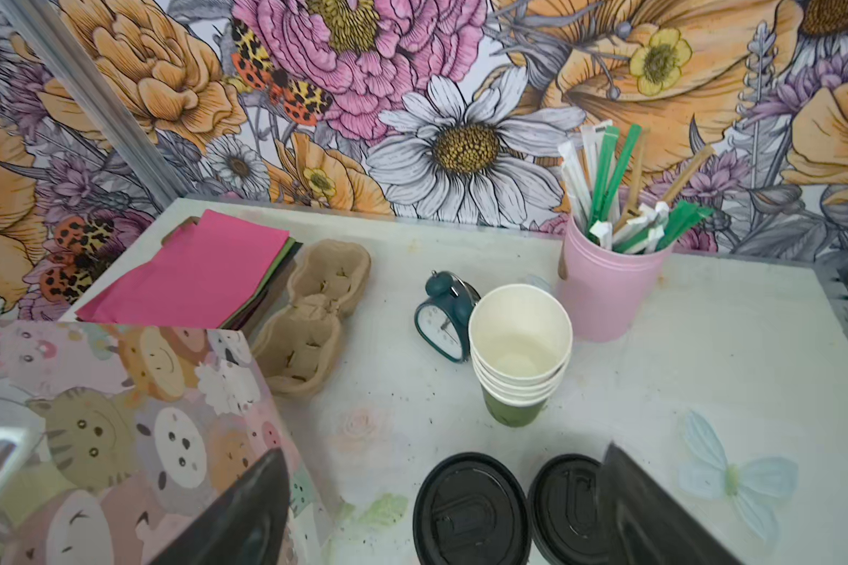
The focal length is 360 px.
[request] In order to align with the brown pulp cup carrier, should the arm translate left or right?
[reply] Left for the brown pulp cup carrier.
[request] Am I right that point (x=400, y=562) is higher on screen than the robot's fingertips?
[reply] No.
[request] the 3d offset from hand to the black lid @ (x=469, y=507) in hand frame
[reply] 0.022m to the right, 0.182m down and 0.099m forward in the gripper frame.
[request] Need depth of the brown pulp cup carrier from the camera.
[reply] 0.478m or so.
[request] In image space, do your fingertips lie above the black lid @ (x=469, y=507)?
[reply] Yes.
